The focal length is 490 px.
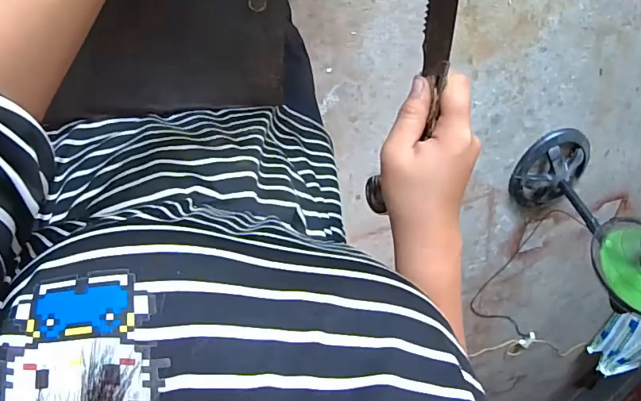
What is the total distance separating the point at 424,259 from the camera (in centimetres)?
35.4

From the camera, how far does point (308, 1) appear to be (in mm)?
1219

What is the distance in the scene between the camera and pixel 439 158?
1.085 ft

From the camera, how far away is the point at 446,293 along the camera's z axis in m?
0.368

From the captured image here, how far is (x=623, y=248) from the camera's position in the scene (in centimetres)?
138.2

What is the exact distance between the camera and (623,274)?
1.468 metres

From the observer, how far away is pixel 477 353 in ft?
10.032
